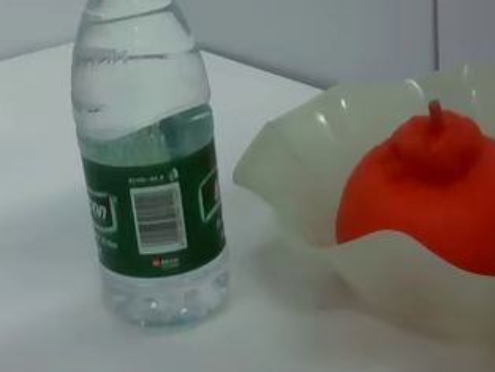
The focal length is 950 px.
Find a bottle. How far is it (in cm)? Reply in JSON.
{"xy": [147, 159], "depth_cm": 39.7}
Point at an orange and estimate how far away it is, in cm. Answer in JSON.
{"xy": [435, 197], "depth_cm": 41.5}
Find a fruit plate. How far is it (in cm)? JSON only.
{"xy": [301, 159], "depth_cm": 48.7}
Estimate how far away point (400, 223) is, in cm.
41.4
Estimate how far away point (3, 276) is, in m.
0.500
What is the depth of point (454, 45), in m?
0.590
